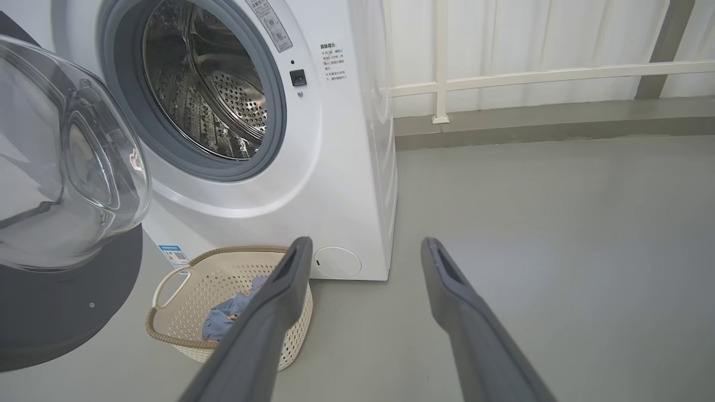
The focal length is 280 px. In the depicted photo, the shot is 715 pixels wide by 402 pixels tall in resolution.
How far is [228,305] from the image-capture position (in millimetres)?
515

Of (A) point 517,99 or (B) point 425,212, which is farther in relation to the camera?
(A) point 517,99

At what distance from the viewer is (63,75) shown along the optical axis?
307mm

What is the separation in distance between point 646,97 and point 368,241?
1.366 metres

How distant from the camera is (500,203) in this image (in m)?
0.786

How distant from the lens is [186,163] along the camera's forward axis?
0.517 metres

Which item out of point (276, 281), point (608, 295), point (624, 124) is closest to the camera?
point (276, 281)

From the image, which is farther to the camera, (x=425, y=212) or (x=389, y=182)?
(x=425, y=212)

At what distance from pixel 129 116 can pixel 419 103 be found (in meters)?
1.037

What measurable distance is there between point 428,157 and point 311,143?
2.438 ft

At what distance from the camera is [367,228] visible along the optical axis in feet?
1.672

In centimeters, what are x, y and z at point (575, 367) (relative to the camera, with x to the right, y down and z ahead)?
(33.7, 25.9, 41.9)

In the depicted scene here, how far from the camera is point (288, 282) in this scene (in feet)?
0.246

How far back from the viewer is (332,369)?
1.567 ft

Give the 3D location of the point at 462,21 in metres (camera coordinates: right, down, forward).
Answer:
(0.386, -0.669, 1.017)

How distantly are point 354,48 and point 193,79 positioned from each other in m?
0.410

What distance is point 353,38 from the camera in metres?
0.341

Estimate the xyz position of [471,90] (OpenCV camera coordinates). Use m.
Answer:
(0.487, -0.479, 1.192)

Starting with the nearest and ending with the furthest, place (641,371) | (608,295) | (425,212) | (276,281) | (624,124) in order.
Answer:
1. (276,281)
2. (641,371)
3. (608,295)
4. (425,212)
5. (624,124)

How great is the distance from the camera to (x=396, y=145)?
3.787 feet

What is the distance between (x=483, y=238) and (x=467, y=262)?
9.5 centimetres

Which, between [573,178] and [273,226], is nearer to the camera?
[273,226]
